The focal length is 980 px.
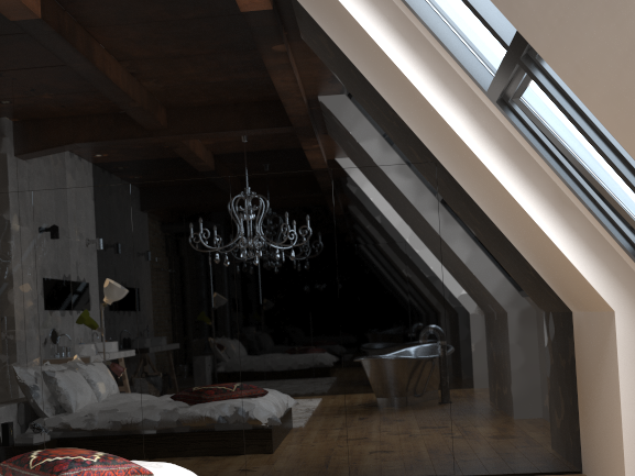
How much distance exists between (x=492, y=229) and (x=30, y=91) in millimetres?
3152

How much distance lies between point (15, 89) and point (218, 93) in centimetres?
136

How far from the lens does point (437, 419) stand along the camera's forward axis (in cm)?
614

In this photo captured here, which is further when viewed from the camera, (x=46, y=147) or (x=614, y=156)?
(x=46, y=147)

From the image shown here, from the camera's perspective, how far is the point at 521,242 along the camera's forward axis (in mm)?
5896

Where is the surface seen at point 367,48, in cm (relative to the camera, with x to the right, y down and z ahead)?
(28, -106, 558)

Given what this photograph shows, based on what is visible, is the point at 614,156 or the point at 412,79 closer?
the point at 614,156

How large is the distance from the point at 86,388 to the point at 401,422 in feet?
6.75

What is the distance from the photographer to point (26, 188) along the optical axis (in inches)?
253

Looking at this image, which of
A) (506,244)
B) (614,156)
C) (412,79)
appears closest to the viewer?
(614,156)

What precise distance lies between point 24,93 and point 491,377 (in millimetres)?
3561

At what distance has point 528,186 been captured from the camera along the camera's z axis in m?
5.13

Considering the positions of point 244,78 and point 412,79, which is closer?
point 412,79

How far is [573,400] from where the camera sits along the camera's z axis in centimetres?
610

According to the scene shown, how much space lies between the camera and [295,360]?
622 centimetres

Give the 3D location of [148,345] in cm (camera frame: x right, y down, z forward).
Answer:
(-110, 70, 629)

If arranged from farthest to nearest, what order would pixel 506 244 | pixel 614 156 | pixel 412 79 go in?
pixel 506 244, pixel 412 79, pixel 614 156

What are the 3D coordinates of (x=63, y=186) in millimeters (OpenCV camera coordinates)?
(-1676, -341, 6405)

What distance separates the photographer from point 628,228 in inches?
190

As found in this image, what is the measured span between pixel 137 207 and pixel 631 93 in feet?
13.6

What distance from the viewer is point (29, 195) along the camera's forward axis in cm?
642

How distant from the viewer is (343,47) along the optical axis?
20.4 feet

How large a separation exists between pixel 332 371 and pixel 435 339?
0.68 meters
